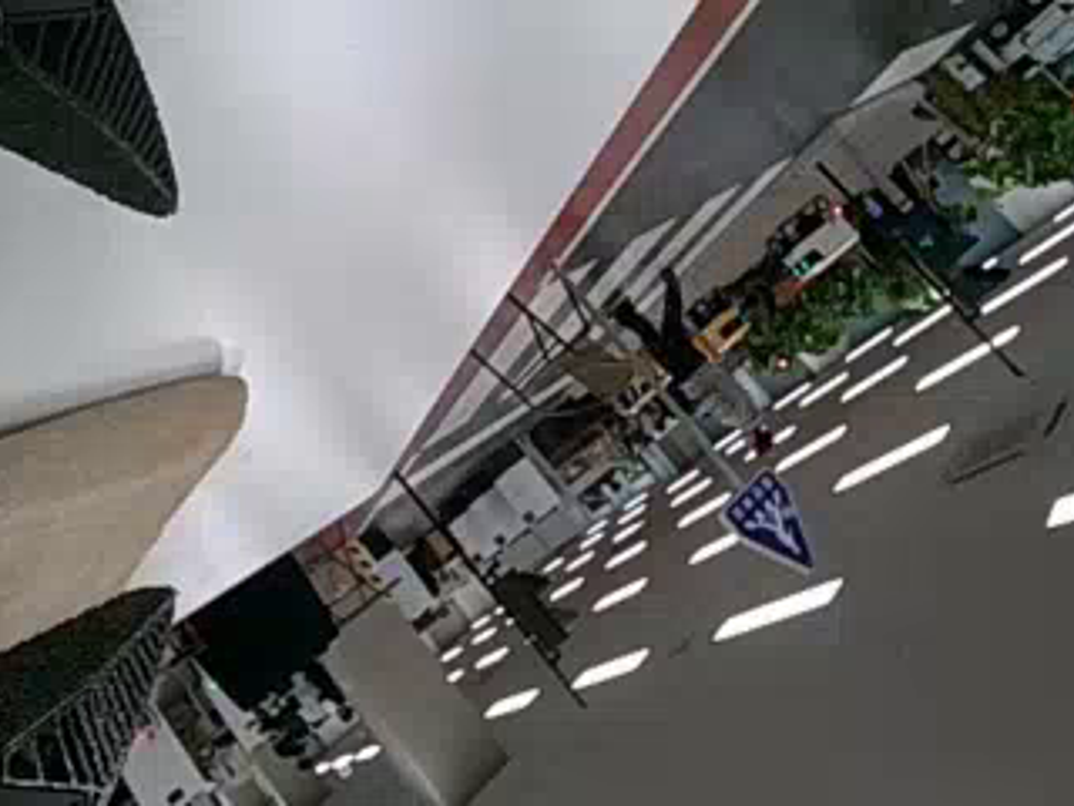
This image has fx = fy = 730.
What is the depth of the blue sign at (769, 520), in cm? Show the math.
Real size: about 47.3 cm
Edge pixels: (740, 491), (814, 564)
Apparent size = sqrt((814 - 740)^2 + (564 - 491)^2) = 104 px
Depth = focal length * real size / apparent size = 730 * 47.3 / 104 = 332.0 cm
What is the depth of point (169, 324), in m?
0.370
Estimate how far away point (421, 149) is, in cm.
39.2
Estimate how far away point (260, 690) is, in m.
4.342
